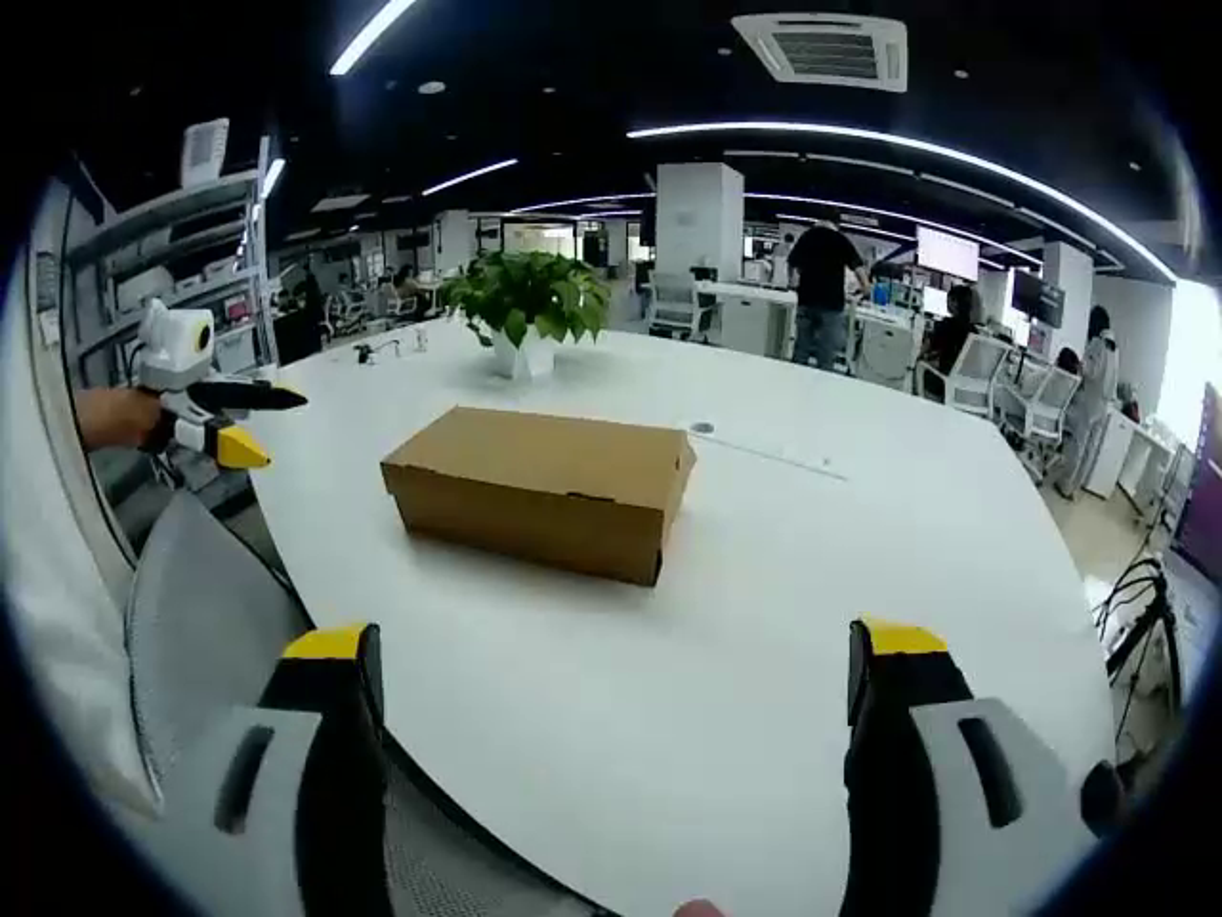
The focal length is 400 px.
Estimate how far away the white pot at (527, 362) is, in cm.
94.9
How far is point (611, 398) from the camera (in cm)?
78.6
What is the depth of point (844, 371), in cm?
265.7
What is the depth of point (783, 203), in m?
5.173
